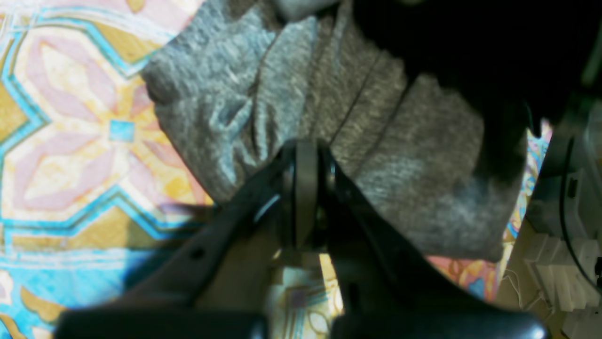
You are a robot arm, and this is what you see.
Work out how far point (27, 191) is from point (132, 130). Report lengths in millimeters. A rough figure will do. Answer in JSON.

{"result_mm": 35}

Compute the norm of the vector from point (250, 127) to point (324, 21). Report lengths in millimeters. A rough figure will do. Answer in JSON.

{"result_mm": 67}

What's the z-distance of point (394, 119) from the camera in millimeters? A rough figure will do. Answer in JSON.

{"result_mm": 134}

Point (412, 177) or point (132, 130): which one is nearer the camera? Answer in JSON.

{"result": "point (132, 130)"}

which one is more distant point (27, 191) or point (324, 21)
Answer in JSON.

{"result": "point (324, 21)"}

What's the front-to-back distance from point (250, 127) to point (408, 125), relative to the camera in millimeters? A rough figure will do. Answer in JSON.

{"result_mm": 29}

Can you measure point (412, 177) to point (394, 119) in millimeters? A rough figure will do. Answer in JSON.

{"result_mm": 32}

